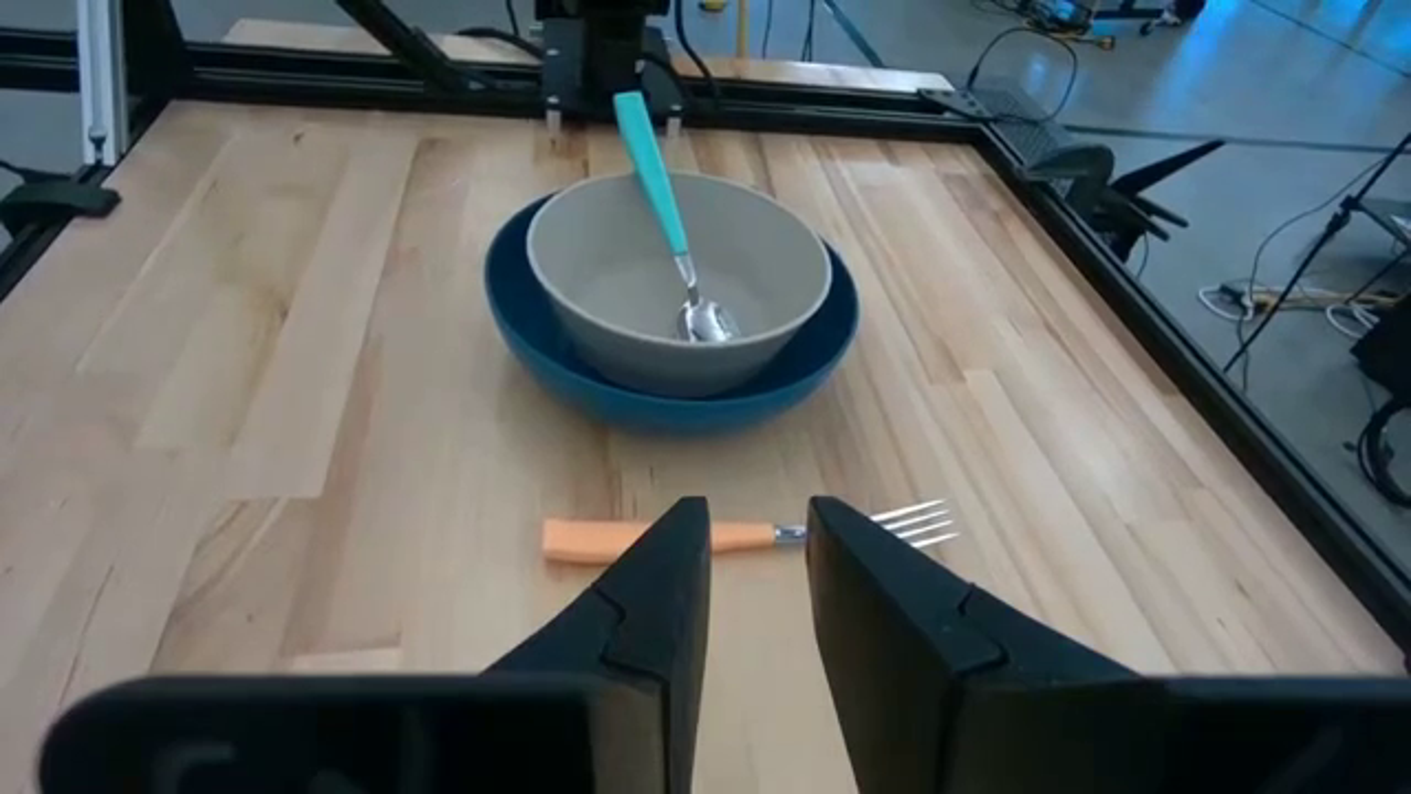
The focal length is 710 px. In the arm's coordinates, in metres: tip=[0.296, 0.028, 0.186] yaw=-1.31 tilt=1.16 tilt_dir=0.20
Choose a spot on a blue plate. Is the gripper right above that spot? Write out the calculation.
Blue plate: at (737, 409)
Where the gripper would land: below the picture
Error right in the picture ≈ 0.026 m
Error up in the picture ≈ 0.188 m
Picture right, in the arm's axes = (cos(yaw), sin(yaw)) = (cos(-1.31), sin(-1.31)) = (0.258, -0.966)
Picture up, in the arm's axes = (-sin(yaw), cos(yaw)) = (0.966, 0.258)
Move = error right × picture right + error up × picture up = 0.026 × (0.258, -0.966) + 0.188 × (0.966, 0.258) = (0.188, 0.023) m
New position = tip + move = (0.296, 0.028) + (0.188, 0.023) = (0.484, 0.051) m
Length of the move = √(0.188² + 0.023²) = 0.189 m
Lined up (within 0.02 m)? 0.189 ≥ 0.02, so no
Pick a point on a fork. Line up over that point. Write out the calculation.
Fork: at (580, 541)
Where the gripper would land: below the picture
Error right in the picture ≈ -0.044 m
Error up in the picture ≈ 0.128 m
Picture right, in the arm's axes = (cos(yaw), sin(yaw)) = (cos(-1.31), sin(-1.31)) = (0.258, -0.966)
Picture up, in the arm's axes = (-sin(yaw), cos(yaw)) = (0.966, 0.258)
Move = error right × picture right + error up × picture up = -0.044 × (0.258, -0.966) + 0.128 × (0.966, 0.258) = (0.112, 0.076) m
New position = tip + move = (0.296, 0.028) + (0.112, 0.076) = (0.408, 0.104) m
Length of the move = √(0.112² + 0.076²) = 0.135 m
Already lined up (within 0.02 m)? 0.135 ≥ 0.02, so no
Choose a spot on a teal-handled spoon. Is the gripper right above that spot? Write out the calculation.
Teal-handled spoon: at (702, 318)
Where the gripper would land: below the picture
Error right in the picture ≈ 0.013 m
Error up in the picture ≈ 0.296 m
Picture right, in the arm's axes = (cos(yaw), sin(yaw)) = (cos(-1.31), sin(-1.31)) = (0.258, -0.966)
Picture up, in the arm's axes = (-sin(yaw), cos(yaw)) = (0.966, 0.258)
Move = error right × picture right + error up × picture up = 0.013 × (0.258, -0.966) + 0.296 × (0.966, 0.258) = (0.289, 0.064) m
New position = tip + move = (0.296, 0.028) + (0.289, 0.064) = (0.585, 0.092) m
Length of the move = √(0.289² + 0.064²) = 0.296 m
Lined up (within 0.02 m)? 0.296 ≥ 0.02, so no
